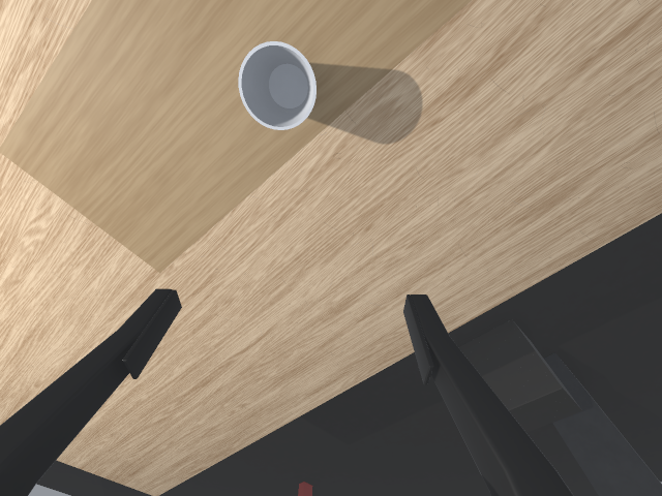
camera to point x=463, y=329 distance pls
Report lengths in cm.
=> Around 178.8 centimeters.
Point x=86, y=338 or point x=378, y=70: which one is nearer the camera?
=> Point x=378, y=70.
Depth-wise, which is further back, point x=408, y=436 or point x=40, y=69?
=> Point x=408, y=436.
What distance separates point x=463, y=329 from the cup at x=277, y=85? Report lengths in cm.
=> Around 182.2 centimeters.
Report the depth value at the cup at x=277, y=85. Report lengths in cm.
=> Around 34.6 centimeters.
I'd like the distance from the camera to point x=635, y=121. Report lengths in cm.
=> Around 36.5 centimeters.
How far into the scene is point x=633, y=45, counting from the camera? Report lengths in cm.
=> Around 32.6 centimeters.
